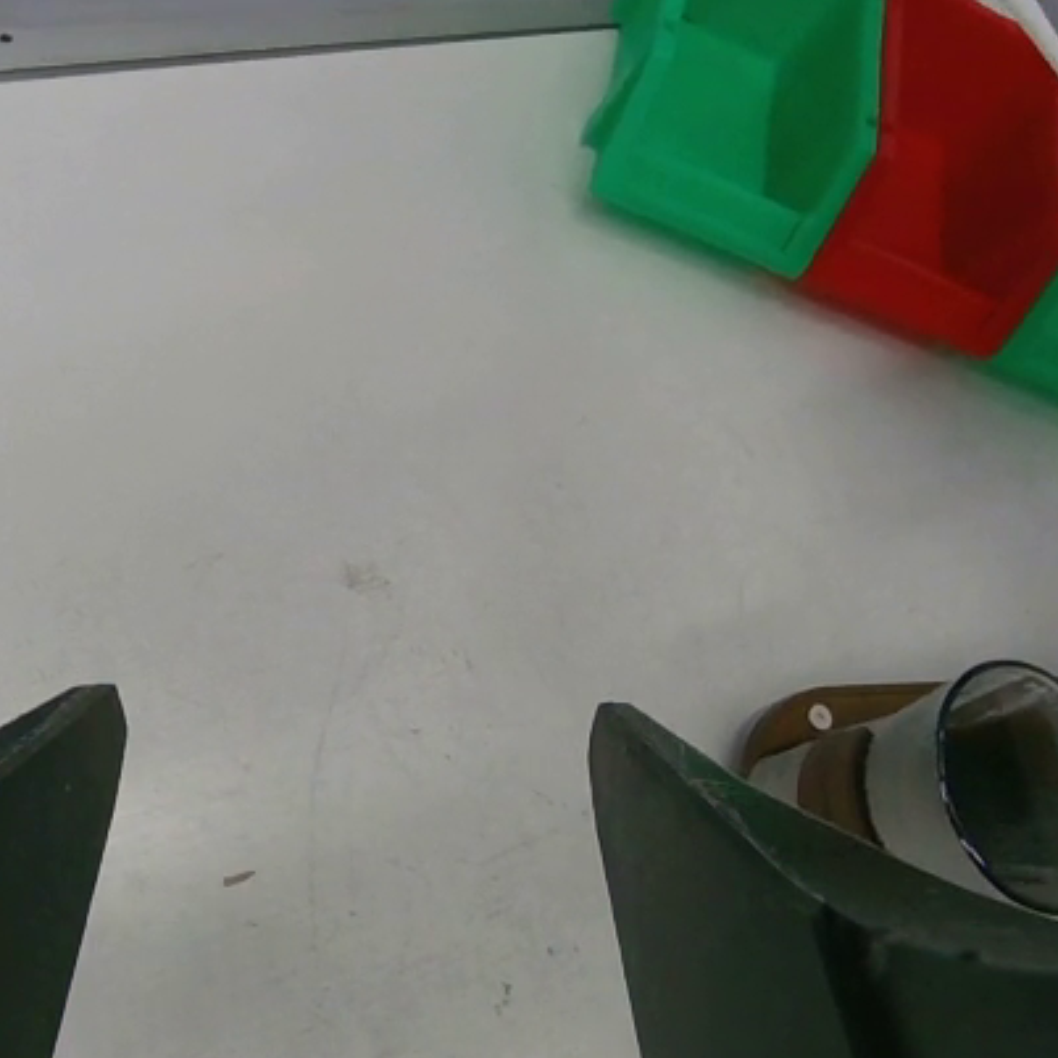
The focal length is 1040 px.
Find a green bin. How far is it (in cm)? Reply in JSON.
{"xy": [735, 125], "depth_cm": 57.6}
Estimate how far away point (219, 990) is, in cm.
36.8
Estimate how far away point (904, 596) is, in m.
0.52
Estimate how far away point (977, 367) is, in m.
0.58
